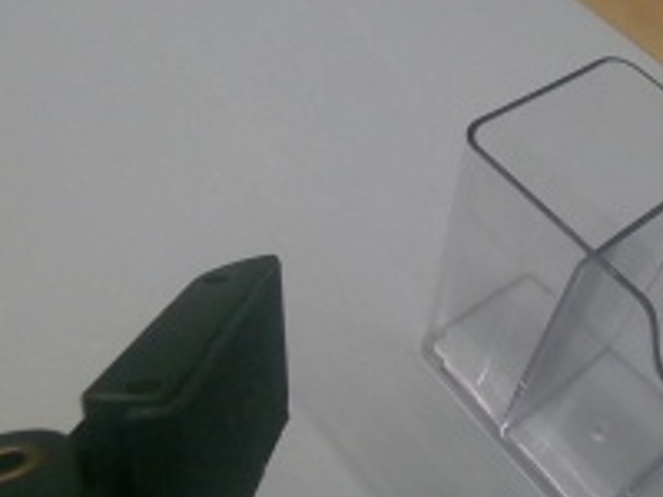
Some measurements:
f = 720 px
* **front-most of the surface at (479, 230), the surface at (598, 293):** The surface at (598, 293).
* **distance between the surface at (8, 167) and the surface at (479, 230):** 195mm.
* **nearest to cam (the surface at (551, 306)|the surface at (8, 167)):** The surface at (551, 306).
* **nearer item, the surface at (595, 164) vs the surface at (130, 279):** The surface at (595, 164).
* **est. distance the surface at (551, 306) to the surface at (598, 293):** 19mm.
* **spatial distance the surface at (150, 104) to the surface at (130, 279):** 90mm.
